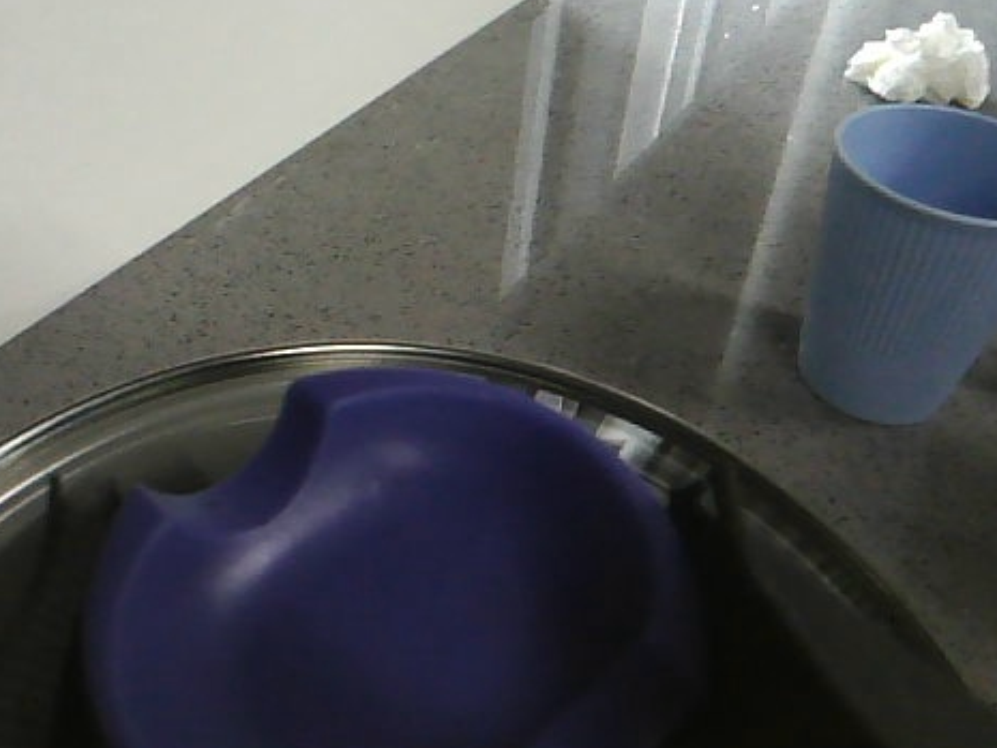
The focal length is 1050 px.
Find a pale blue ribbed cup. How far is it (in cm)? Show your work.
Position in the image: (948, 279)
Endpoints: (810, 384), (995, 118)
Apparent span = sqrt((995 - 810)^2 + (384 - 118)^2) = 324 px
Actual span ≈ 12.0 cm
Depth = focal length * actual span / apparent span = 1050 * 12.0 / 324 = 38.9 cm
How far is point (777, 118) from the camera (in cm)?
59.2
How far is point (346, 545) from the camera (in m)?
0.10
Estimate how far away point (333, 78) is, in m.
0.56
